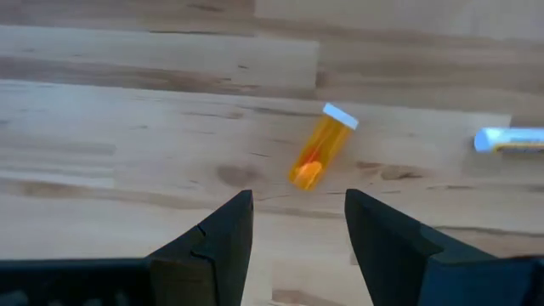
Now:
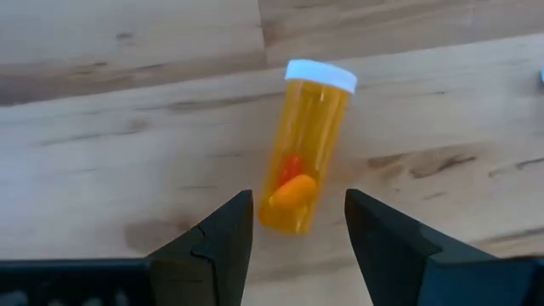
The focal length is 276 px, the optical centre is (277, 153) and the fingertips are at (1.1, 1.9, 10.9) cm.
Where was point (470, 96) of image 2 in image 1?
[428, 141]
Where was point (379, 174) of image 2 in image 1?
[362, 172]
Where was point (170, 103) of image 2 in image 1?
[256, 107]
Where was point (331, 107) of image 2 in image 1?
[340, 135]
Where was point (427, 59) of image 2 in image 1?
[408, 114]
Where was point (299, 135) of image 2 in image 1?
[320, 142]
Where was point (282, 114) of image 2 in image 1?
[315, 127]
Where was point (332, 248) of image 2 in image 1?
[325, 206]
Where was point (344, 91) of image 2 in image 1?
[349, 128]
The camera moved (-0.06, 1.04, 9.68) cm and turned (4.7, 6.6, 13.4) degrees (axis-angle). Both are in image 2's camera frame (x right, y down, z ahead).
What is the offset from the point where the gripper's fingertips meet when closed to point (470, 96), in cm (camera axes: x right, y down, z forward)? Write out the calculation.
In image 1: (428, 141)
Lens distortion: small
Corrected for the turn = (428, 141) rotated by (-4.7, -6.6, -13.4) degrees = (385, 134)
Parallax in x = 385 - 470 = -85 px
Pixels from centre = 385 - 277 = 108 px
Depth = (focal length × move right - pixels from centre × move ahead) / parallax = (276 × (-0.06) - 108 × 9.68) / (-85) = (-16.56 - 1045.44) / (-85) = -1062 / (-85) = 12.5 cm
Right of the camera = (x - centre x) × depth / focal length = (470 - 277) × 12.5 / 276 = 8.7 cm
Down from the camera = (y - centre y) × depth / focal length = (96 - 153) × 12.5 / 276 = -2.6 cm
From the fingertips = (right, down, depth) - fingertips = (8.7, -2.6, 12.5) - (1.1, 1.9, 10.9) = (7.6, -4.5, 1.6) cm
Would closing now pinch that exact spot? no
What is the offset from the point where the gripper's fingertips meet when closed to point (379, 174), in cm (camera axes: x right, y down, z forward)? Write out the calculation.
In image 1: (362, 172)
Lens distortion: small
Corrected for the turn = (362, 172) rotated by (-4.7, -6.6, -13.4) degrees = (334, 178)
Parallax in x = 334 - 379 = -45 px
Pixels from centre = 334 - 277 = 57 px
Depth = (focal length × move right - pixels from centre × move ahead) / parallax = (276 × (-0.06) - 57 × 9.68) / (-45) = (-16.56 - 551.76) / (-45) = -568.32 / (-45) = 12.6 cm
Right of the camera = (x - centre x) × depth / focal length = (379 - 277) × 12.6 / 276 = 4.7 cm
Down from the camera = (y - centre y) × depth / focal length = (174 - 153) × 12.6 / 276 = 1.0 cm
From the fingertips = (right, down, depth) - fingertips = (4.7, 1.0, 12.6) - (1.1, 1.9, 10.9) = (3.6, -0.9, 1.7) cm
Would closing now pinch that exact spot? no
